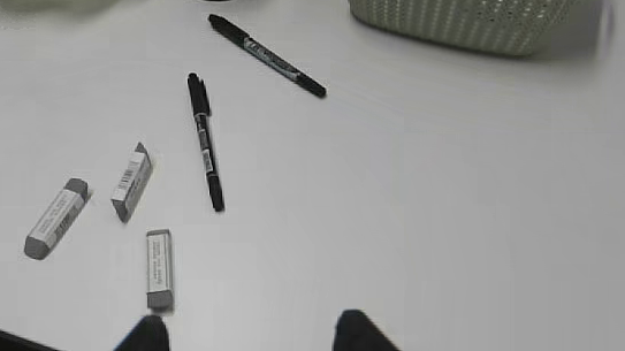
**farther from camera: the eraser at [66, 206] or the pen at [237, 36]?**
The pen

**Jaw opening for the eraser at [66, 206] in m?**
0.019 m

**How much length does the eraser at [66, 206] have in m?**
0.064 m

